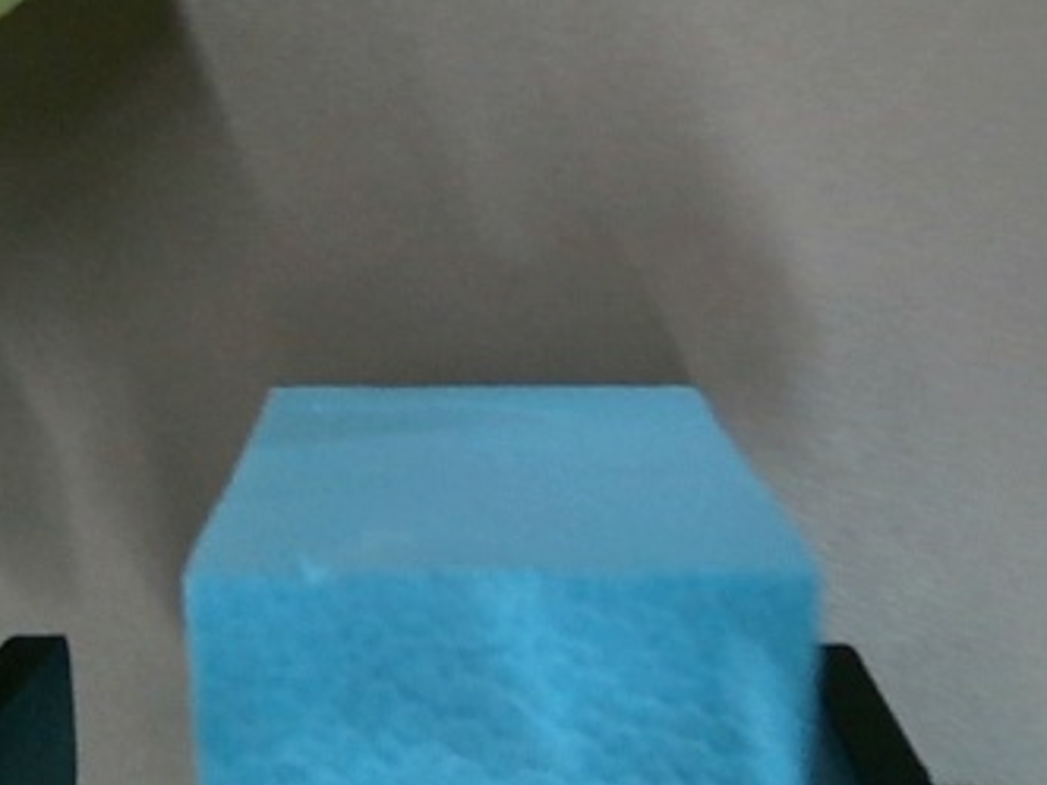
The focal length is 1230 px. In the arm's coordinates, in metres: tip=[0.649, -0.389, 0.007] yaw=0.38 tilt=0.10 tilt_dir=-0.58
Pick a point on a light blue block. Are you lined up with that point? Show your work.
Light blue block: at (499, 714)
Going straight down, the gripper lands at: (431, 712)
Gap right in the image ≈ 0.008 m
Gap up in the image ≈ 0.027 m
Image right, in the arm's axes = (cos(yaw), sin(yaw)) = (cos(0.38), sin(0.38)) = (0.929, 0.371)
Image up, in the arm's axes = (-sin(yaw), cos(yaw)) = (-0.371, 0.929)
Move = gap right * image right + gap up * image up = 0.008 * (0.929, 0.371) + 0.027 * (-0.371, 0.929) = (-0.003, 0.028) m
New position = tip + move = (0.649, -0.389) + (-0.003, 0.028) = (0.646, -0.361) m
Distance to move = sqrt((-0.003)^2 + 0.028^2) = 0.028 m
Lined up (within 0.02 m)? 0.028 >= 0.02, so no
